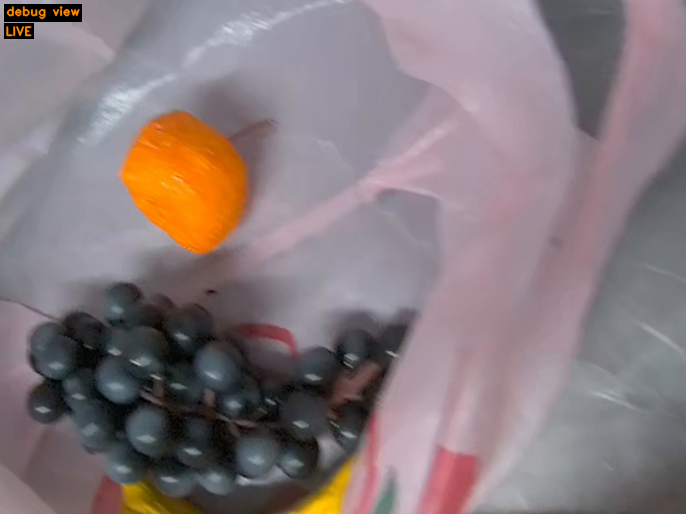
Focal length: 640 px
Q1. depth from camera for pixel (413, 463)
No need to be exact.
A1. about 18 centimetres

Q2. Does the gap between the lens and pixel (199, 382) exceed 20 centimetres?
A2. yes

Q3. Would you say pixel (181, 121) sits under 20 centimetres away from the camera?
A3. no

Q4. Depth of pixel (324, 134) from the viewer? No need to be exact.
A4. about 29 centimetres

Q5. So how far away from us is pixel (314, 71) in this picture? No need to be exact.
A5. about 30 centimetres

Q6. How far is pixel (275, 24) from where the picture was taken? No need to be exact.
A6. about 31 centimetres

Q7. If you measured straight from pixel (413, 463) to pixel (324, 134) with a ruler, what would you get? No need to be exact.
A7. about 16 centimetres

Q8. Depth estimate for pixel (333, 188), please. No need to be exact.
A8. about 29 centimetres

